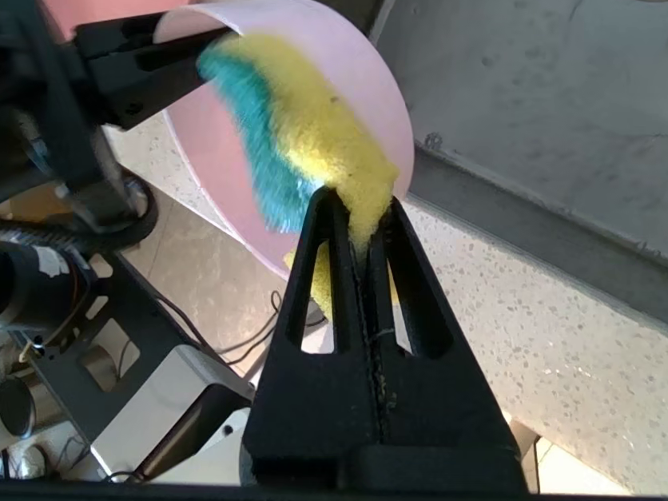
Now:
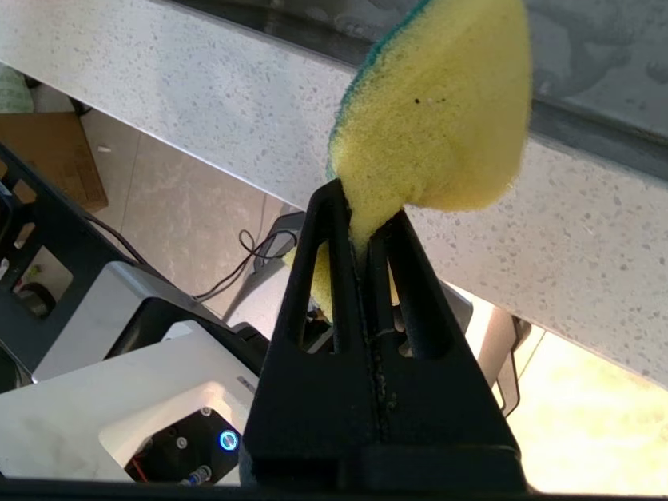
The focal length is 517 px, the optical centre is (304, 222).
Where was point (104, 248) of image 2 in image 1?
[172, 331]
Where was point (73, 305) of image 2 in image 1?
[138, 382]
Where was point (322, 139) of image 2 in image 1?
hidden
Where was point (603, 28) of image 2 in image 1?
[656, 173]
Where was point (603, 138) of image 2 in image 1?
[652, 275]
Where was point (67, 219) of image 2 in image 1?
[139, 297]
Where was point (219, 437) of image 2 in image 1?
out of view
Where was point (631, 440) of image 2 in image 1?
out of view
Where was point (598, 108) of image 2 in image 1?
[648, 244]
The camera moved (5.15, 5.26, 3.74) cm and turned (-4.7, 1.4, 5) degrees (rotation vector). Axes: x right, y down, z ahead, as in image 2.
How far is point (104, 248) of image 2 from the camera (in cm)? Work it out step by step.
In image 1: (172, 331)
Lens distortion: small
Corrected for the turn = (172, 331) rotated by (4.7, -1.4, -5) degrees = (169, 299)
Disparity in x = 169 − 104 = 65 px
Pixels from centre = 169 − 304 = -135 px
Depth = (focal length × move right − pixels from centre × move ahead) ÷ disparity = (517 × 5.15 − (-135) × 3.74) ÷ 65 = (2662.55 − (-504.9)) ÷ 65 = 3167.45 ÷ 65 = 48.7 cm
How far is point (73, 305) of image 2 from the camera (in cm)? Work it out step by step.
In image 1: (138, 382)
Lens distortion: small
Corrected for the turn = (138, 382) rotated by (4.7, -1.4, -5) degrees = (141, 352)
Disparity in x = 141 − 73 = 68 px
Pixels from centre = 141 − 304 = -163 px
Depth = (focal length × move right − pixels from centre × move ahead) ÷ disparity = (517 × 5.15 − (-163) × 3.74) ÷ 68 = (2662.55 − (-609.62)) ÷ 68 = 3272.17 ÷ 68 = 48.1 cm
